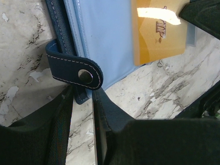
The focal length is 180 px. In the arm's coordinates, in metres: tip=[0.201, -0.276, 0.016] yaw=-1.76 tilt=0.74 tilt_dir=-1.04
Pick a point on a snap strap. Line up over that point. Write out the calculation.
Snap strap: at (73, 68)
Where the gripper would land: (82, 89)
Offset right in the image ≈ -0.020 m
Offset up in the image ≈ 0.033 m
Image right, in the arm's axes = (cos(yaw), sin(yaw)) = (cos(-1.76), sin(-1.76)) = (-0.188, -0.982)
Image up, in the arm's axes = (-sin(yaw), cos(yaw)) = (0.982, -0.188)
Move = offset right × image right + offset up × image up = -0.020 × (-0.188, -0.982) + 0.033 × (0.982, -0.188) = (0.036, 0.013) m
Target = tip + move = (0.201, -0.276) + (0.036, 0.013) = (0.237, -0.263) m
Length of the move = √(0.036² + 0.013²) = 0.038 m
Lined up to begin with (within 0.02 m)? 0.038 ≥ 0.02, so no
